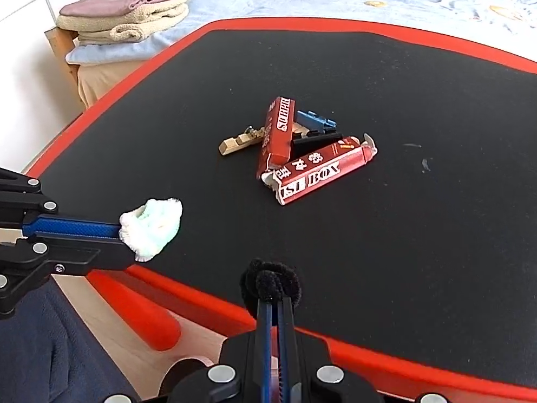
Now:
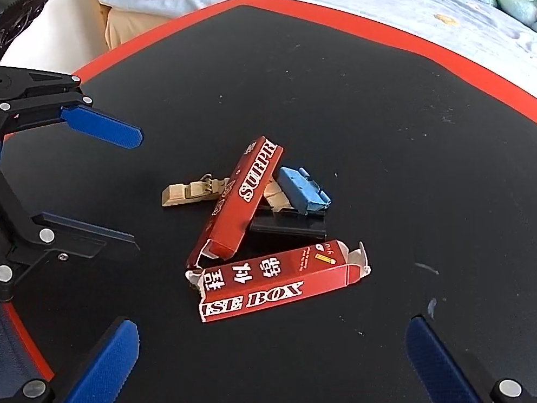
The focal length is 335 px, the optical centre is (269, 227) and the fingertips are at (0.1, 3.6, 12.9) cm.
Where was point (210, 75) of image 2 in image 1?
[214, 80]
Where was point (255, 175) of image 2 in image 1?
[283, 117]
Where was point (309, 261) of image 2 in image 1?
[338, 149]
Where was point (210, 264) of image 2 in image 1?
[276, 166]
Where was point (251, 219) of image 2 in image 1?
[291, 140]
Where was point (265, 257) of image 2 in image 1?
[310, 153]
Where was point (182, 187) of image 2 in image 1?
[233, 140]
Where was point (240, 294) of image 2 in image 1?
[303, 176]
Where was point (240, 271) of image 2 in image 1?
[297, 164]
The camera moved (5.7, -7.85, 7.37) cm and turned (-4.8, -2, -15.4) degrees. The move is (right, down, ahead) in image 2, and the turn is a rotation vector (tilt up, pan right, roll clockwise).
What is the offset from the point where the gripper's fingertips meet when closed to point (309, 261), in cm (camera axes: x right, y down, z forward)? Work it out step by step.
Same point in image 1: (338, 149)
Lens distortion: small
Without the rotation = (338, 149) rotated by (4.8, 2, 15.4) degrees = (374, 142)
Parallax in y = 142 - 261 = -119 px
Pixels from centre = 142 - 227 = -85 px
Depth = (focal length * move down - pixels from centre * move ahead) / parallax = (335 * (-7.85) - (-85) * 7.37) / (-119) = (-2629.75 - (-626.45)) / (-119) = -2003.3 / (-119) = 16.8 cm
Right of the camera = (x - centre x) * depth / focal length = (309 - 269) * 16.8 / 335 = 2.0 cm
Down from the camera = (y - centre y) * depth / focal length = (261 - 227) * 16.8 / 335 = 1.7 cm
Offset = (right, down, depth) - fingertips = (2.0, 1.7, 16.8) - (0.1, 3.6, 12.9) = (1.9, -1.9, 3.9) cm
Between the fingers? no
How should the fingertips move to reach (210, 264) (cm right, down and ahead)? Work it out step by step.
Same point in image 1: (276, 166)
Lens distortion: small
Without the rotation = (276, 166) rotated by (4.8, 2, 15.4) degrees = (308, 142)
Parallax in y = 142 - 264 = -122 px
Pixels from centre = 142 - 227 = -85 px
Depth = (focal length * move down - pixels from centre * move ahead) / parallax = (335 * (-7.85) - (-85) * 7.37) / (-122) = (-2629.75 - (-626.45)) / (-122) = -2003.3 / (-122) = 16.4 cm
Right of the camera = (x - centre x) * depth / focal length = (210 - 269) * 16.4 / 335 = -2.9 cm
Down from the camera = (y - centre y) * depth / focal length = (264 - 227) * 16.4 / 335 = 1.8 cm
Offset = (right, down, depth) - fingertips = (-2.9, 1.8, 16.4) - (0.1, 3.6, 12.9) = (-3.0, -1.8, 3.5) cm
Between the fingers? no
